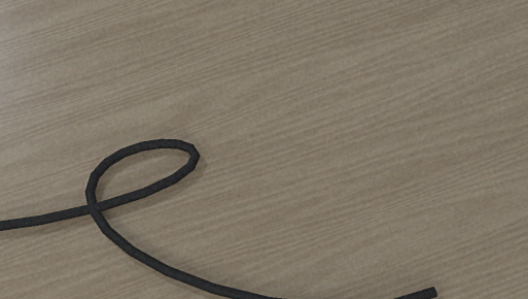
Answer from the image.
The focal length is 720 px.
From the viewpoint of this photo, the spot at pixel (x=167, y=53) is 33.5 centimetres away.
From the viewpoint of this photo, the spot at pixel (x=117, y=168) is 30.7 centimetres away.
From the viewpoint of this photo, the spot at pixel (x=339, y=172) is 30.0 centimetres away.
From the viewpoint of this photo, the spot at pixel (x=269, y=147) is 30.7 centimetres away.
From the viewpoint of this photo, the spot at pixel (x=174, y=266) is 28.4 centimetres away.
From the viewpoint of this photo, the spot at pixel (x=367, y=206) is 29.2 centimetres away.
